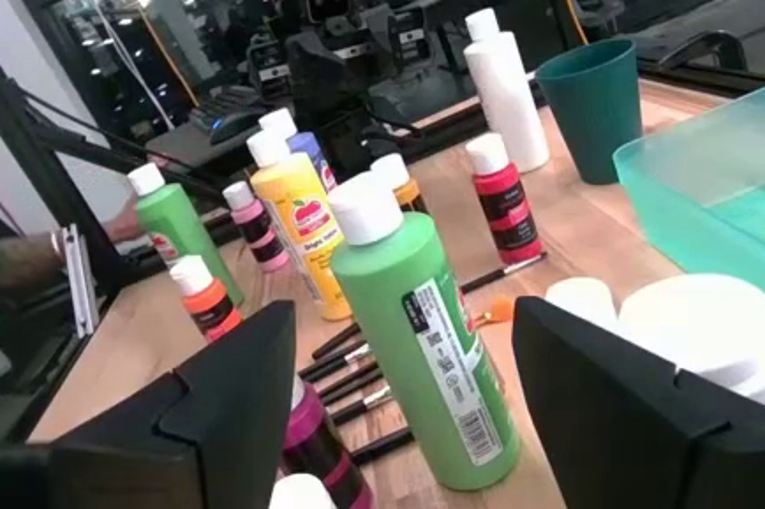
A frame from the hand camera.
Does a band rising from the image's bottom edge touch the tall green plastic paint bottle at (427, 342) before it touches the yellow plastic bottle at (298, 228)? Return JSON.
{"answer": "yes"}
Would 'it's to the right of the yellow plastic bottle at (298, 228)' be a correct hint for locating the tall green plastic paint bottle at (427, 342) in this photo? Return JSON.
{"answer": "yes"}
